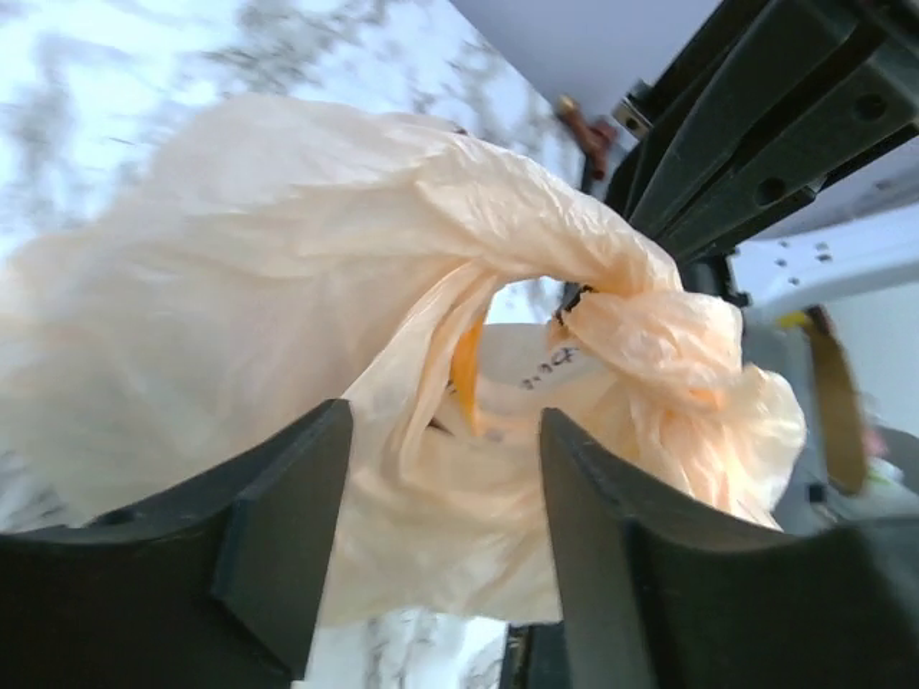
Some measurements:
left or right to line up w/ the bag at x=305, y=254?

left

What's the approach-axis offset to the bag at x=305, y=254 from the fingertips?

44 mm

